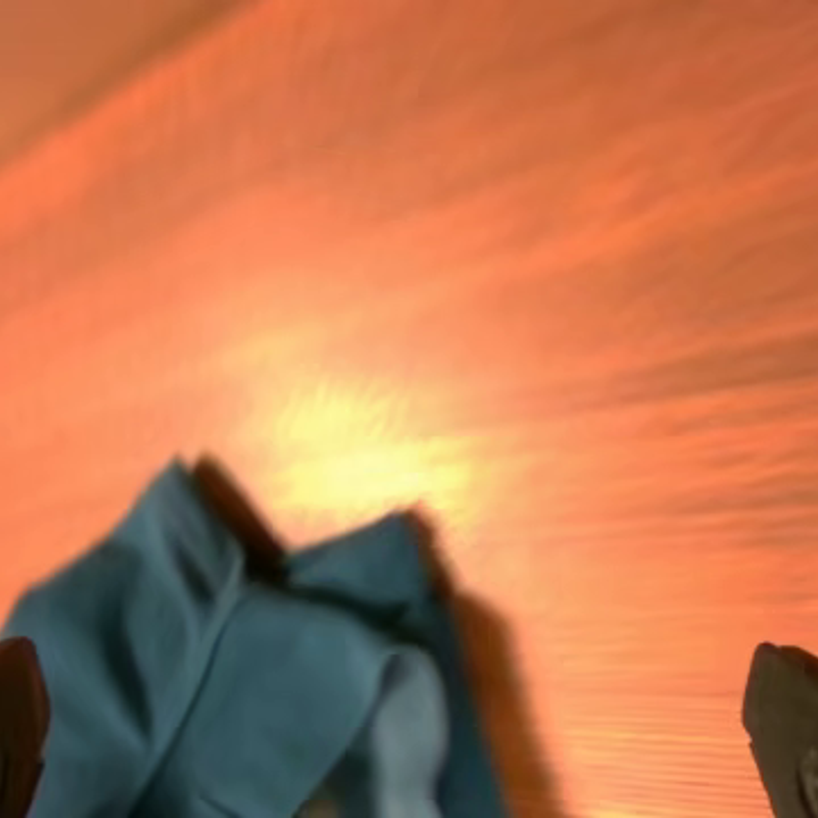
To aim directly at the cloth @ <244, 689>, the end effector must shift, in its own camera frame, down.
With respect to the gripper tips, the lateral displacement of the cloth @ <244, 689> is 7.4 cm to the left.
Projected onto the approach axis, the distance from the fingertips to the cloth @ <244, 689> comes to 16.8 cm.
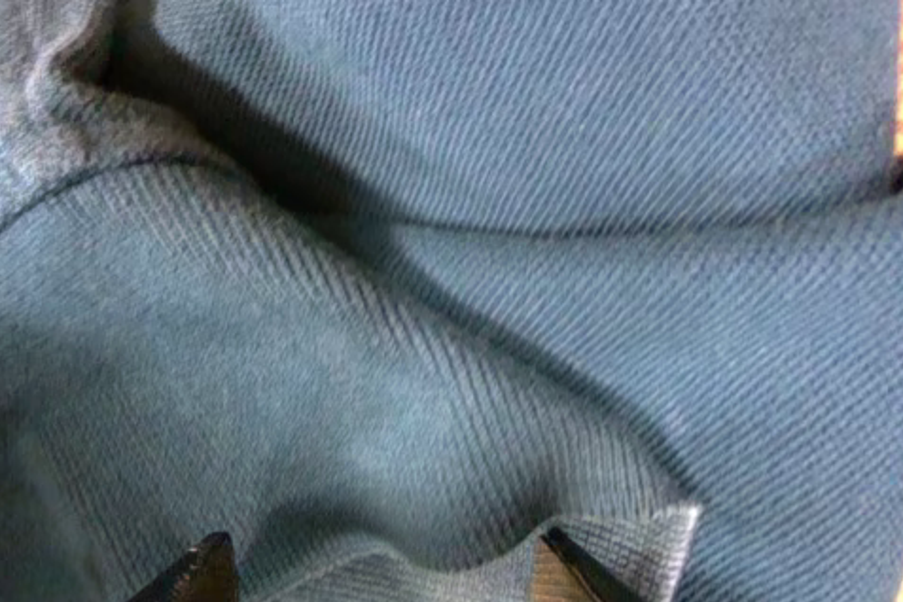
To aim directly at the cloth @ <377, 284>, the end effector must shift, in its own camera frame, up.
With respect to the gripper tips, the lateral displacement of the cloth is 0.3 cm to the left.
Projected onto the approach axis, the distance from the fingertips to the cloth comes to 1.0 cm.
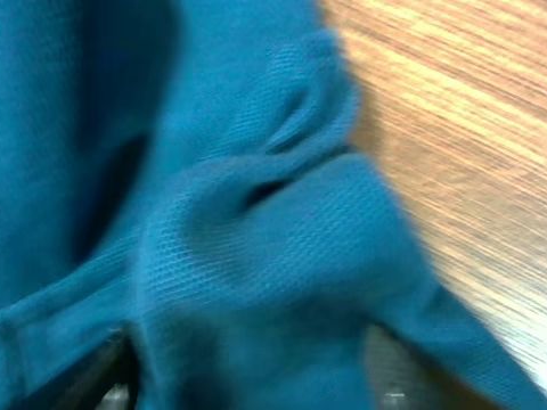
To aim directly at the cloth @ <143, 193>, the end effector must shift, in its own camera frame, up.
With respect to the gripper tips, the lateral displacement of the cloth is 3.3 cm to the left.
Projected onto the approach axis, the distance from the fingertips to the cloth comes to 2.3 cm.
